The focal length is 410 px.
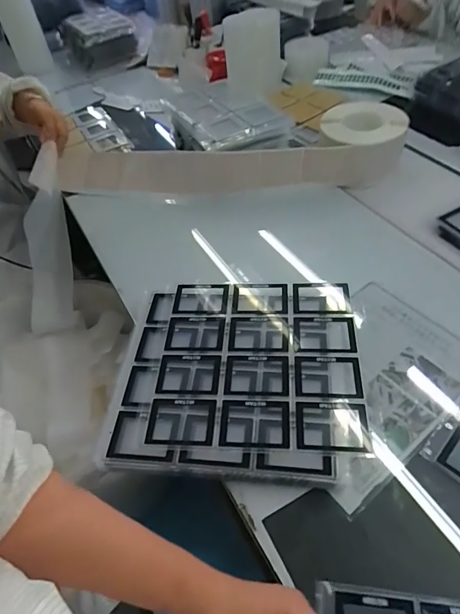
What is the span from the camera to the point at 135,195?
0.897 meters

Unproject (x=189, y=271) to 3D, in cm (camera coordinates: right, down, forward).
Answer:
(-10.6, -9.2, 107.1)

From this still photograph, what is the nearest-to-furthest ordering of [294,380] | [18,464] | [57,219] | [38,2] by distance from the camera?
[18,464]
[294,380]
[57,219]
[38,2]

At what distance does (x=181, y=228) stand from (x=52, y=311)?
0.406 m

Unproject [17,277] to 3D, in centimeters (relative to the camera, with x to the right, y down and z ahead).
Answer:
(-53.0, -7.2, 101.5)

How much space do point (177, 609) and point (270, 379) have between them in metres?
0.271

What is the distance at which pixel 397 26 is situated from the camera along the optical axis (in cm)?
126.6

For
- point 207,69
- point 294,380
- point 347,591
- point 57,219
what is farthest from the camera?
point 207,69

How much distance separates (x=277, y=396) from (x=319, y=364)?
2.92 inches

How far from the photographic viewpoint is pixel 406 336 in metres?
0.611

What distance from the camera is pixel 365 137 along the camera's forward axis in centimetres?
80.9

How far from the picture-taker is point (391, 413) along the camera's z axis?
1.753 ft

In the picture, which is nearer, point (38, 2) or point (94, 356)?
point (94, 356)

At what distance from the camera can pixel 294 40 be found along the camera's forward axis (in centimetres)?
118.0

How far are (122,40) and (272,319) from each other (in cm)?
135.8

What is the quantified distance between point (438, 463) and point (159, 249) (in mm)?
754

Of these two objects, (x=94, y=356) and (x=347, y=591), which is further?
(x=94, y=356)

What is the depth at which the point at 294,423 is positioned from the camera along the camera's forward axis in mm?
502

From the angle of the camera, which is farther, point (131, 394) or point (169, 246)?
point (169, 246)

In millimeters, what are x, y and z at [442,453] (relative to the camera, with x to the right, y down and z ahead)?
(256, 176, 491)

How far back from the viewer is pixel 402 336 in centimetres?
61.0

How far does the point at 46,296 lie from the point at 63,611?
0.888 m

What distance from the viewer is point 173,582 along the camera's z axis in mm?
334
